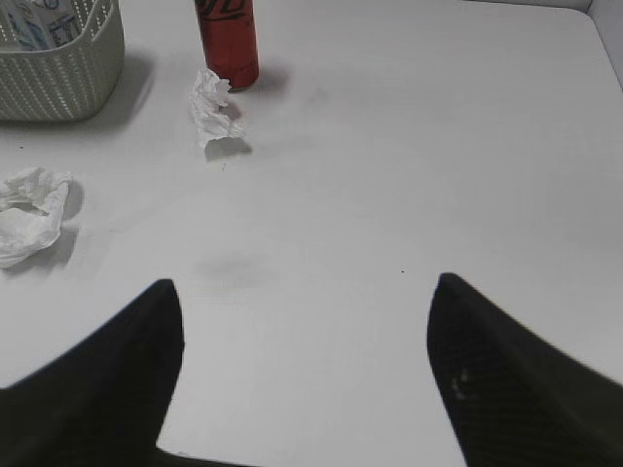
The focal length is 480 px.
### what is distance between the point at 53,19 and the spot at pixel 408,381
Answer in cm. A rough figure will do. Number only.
48

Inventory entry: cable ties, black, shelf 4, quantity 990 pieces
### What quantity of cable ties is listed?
The entry lists 990 pieces.

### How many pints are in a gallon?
There are 8 pints in a gallon.

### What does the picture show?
A gripper's two dark, blurry fingers reach over a white table with crumpled white tissues, a red cylindrical object and a grey basket.

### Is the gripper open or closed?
The gripper is open.

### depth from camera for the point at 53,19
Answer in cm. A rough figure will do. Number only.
49

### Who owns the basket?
Can't tell from a photo.

